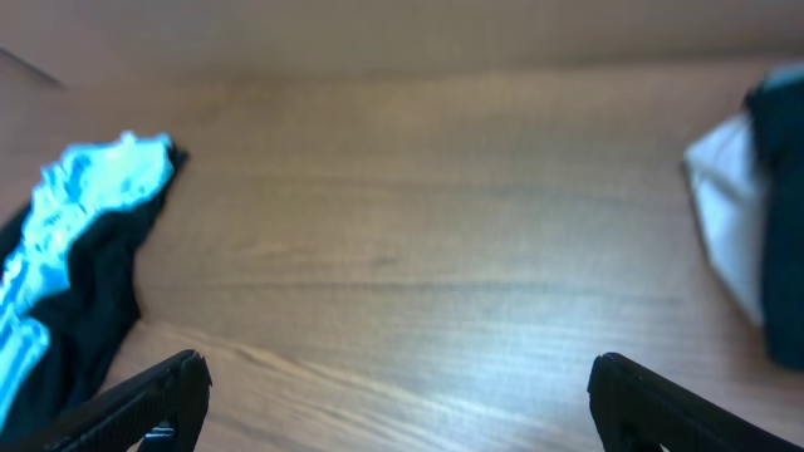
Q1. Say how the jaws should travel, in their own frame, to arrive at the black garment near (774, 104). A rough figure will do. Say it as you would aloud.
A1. Twenty-seven centimetres to the right; three centimetres up; twenty-three centimetres forward.

